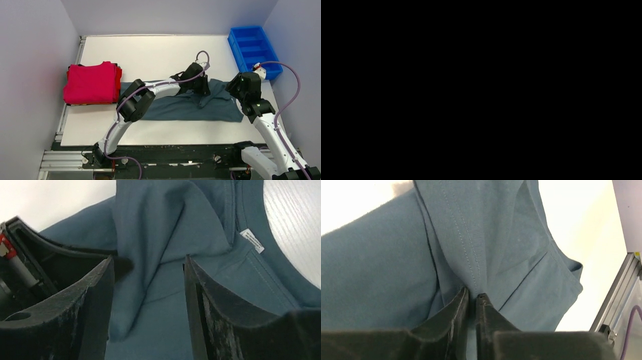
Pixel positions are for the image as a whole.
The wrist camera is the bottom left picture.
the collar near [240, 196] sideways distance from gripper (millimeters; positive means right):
+93
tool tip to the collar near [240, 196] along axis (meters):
0.133
